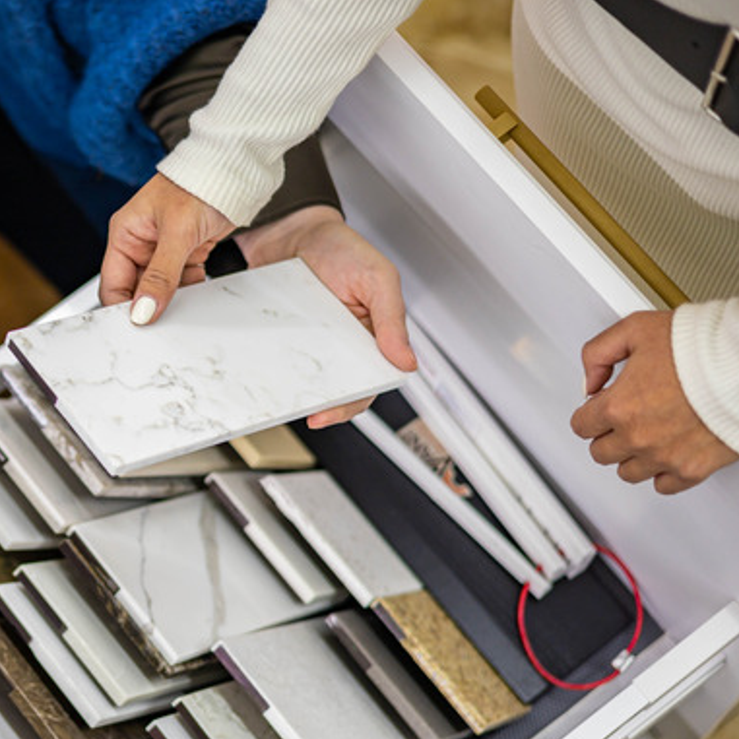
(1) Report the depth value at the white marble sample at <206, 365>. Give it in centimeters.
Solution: 94.0 cm
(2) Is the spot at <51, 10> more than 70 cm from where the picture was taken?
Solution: yes
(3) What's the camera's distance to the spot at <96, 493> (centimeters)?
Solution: 95.3 cm
